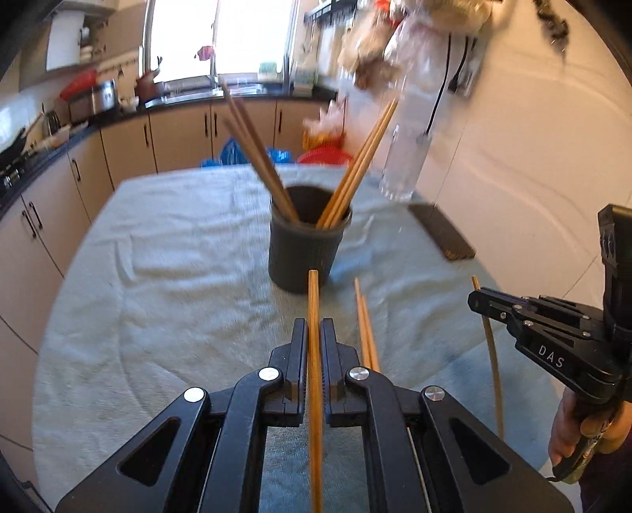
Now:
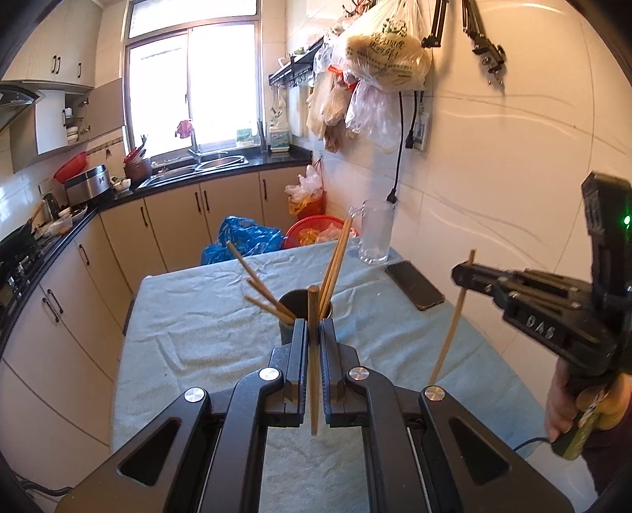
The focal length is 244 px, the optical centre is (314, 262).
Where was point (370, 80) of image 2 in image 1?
[421, 14]
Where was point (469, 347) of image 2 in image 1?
hidden
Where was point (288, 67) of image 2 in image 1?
[328, 6]
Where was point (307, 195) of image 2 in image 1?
[325, 132]
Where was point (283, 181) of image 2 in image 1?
[301, 115]
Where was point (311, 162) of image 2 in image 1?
[335, 99]
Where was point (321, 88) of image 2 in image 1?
[361, 25]
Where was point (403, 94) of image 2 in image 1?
[452, 38]
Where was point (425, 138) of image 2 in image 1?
[470, 85]
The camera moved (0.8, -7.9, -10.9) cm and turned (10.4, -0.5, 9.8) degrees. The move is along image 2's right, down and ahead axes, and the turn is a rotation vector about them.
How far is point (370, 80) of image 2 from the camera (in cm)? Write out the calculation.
In image 1: (421, 14)
Lens distortion: too large to triangulate
Depth by eye ~ 51.9 cm
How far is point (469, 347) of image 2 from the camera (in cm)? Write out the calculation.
In image 1: hidden, so can't triangulate
Depth by eye ~ 38.1 cm
